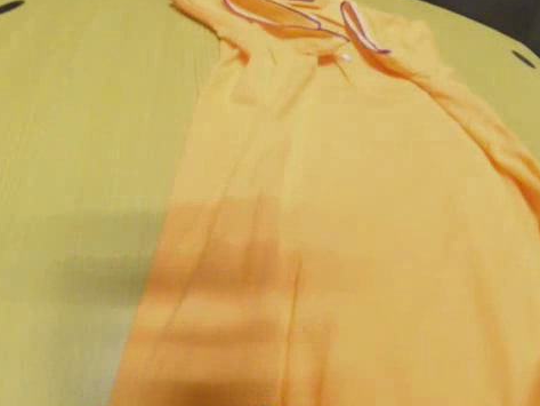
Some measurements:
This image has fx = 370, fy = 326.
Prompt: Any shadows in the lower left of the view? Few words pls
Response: Yes, dark shadow bands there

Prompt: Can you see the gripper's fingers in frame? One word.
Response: No

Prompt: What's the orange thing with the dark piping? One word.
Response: Shirt

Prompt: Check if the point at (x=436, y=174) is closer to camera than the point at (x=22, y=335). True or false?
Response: False

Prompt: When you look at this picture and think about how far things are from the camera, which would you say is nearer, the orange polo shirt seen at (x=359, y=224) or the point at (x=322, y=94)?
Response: The orange polo shirt seen at (x=359, y=224)

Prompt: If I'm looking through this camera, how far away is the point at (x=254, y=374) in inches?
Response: 5.8 inches

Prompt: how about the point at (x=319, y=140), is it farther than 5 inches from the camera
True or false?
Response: True

